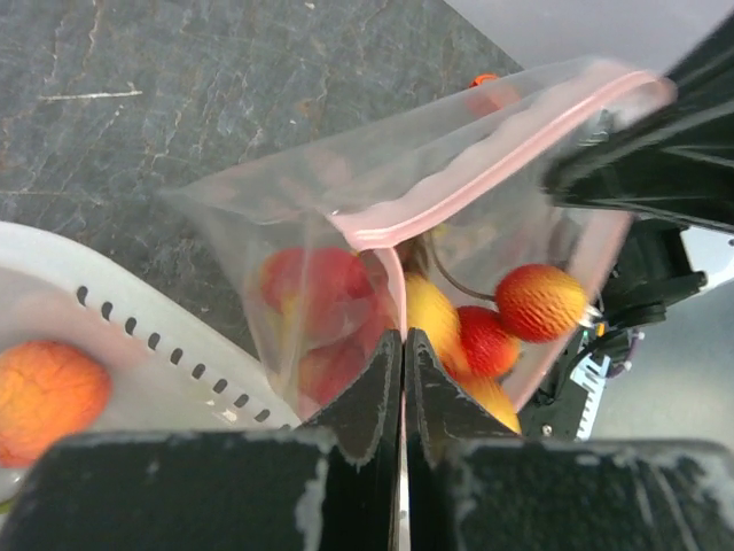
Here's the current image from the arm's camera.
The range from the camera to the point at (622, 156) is 14.6 centimetres.
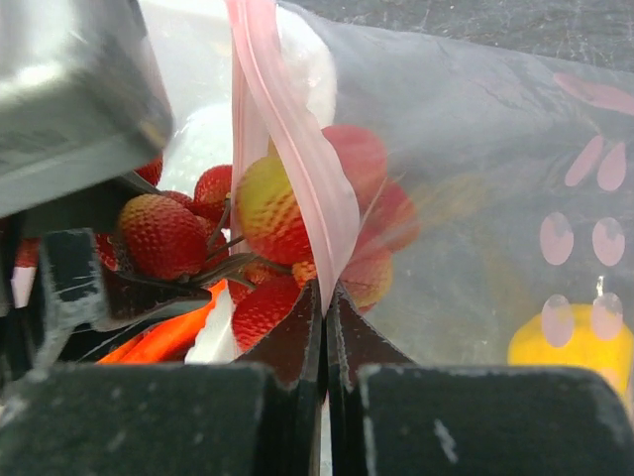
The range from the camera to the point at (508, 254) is 32.5 centimetres.
